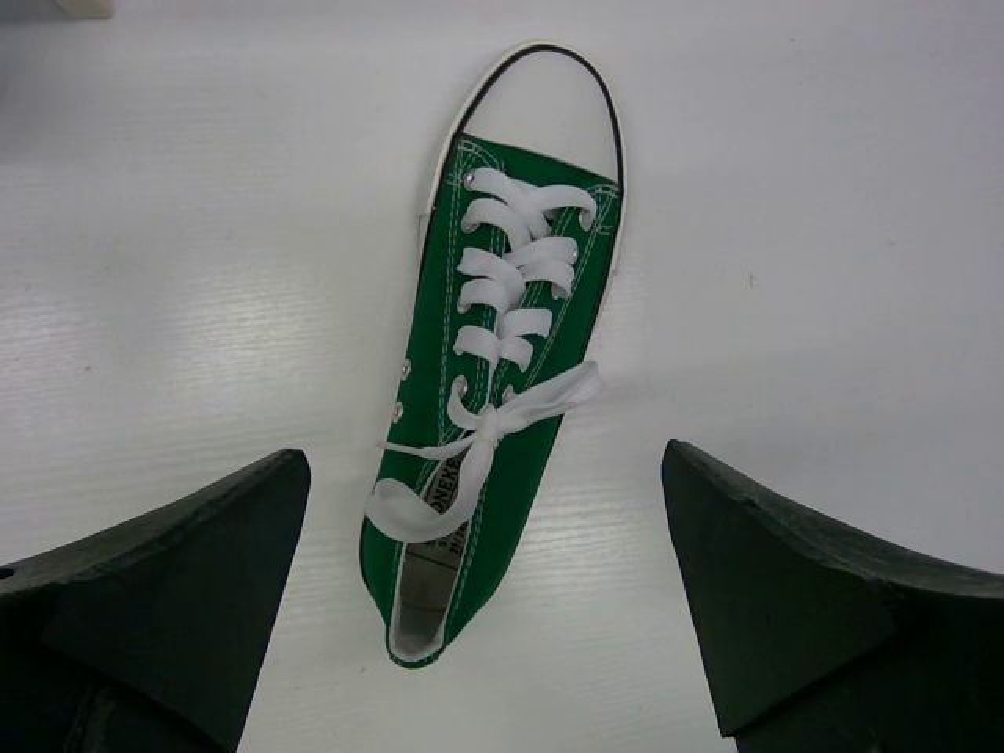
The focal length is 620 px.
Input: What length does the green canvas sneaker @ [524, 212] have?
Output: It's about 24.7 cm long.
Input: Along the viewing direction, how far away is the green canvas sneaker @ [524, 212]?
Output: Somewhere near 24.2 cm.
